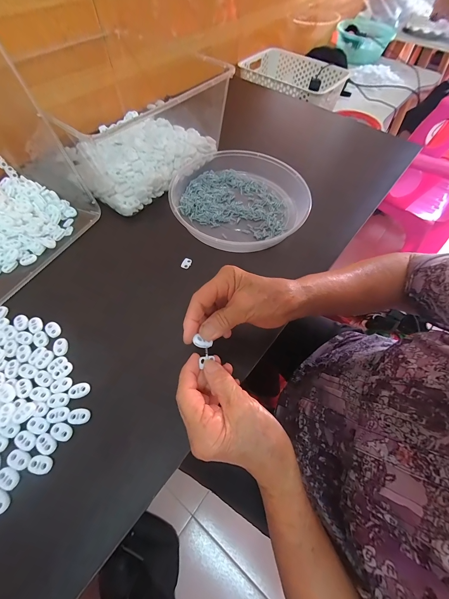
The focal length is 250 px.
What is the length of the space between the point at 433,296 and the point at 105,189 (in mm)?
487

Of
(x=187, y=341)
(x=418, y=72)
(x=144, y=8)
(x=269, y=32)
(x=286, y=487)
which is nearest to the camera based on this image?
(x=286, y=487)

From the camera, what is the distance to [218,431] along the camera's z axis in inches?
7.64

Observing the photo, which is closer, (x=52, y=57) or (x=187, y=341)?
(x=187, y=341)

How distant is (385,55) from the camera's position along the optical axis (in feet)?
3.600

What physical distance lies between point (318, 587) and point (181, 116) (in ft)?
2.882

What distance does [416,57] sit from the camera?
5.016ft

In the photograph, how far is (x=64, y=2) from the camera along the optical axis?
0.430 m

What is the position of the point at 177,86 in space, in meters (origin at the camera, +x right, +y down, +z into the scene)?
(-0.131, -0.593, 0.692)

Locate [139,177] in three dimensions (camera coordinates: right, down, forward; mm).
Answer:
(-149, -213, 434)

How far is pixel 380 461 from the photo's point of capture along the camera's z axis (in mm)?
223

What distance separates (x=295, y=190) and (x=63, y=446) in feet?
1.659

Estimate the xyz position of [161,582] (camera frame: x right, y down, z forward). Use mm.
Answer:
(-184, 821, 722)

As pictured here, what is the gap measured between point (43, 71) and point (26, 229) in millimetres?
322

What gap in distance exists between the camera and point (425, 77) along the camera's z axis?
1.037m

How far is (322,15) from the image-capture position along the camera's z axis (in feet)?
3.900

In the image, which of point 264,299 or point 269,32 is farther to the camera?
point 269,32

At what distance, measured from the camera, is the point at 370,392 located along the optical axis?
26.6 cm

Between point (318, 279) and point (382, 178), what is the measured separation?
0.379 meters

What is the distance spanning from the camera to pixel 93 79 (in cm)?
52.1

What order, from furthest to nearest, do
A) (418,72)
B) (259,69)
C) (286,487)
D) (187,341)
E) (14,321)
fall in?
1. (418,72)
2. (259,69)
3. (14,321)
4. (187,341)
5. (286,487)

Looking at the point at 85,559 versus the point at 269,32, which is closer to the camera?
the point at 85,559

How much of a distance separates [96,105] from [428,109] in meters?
1.863
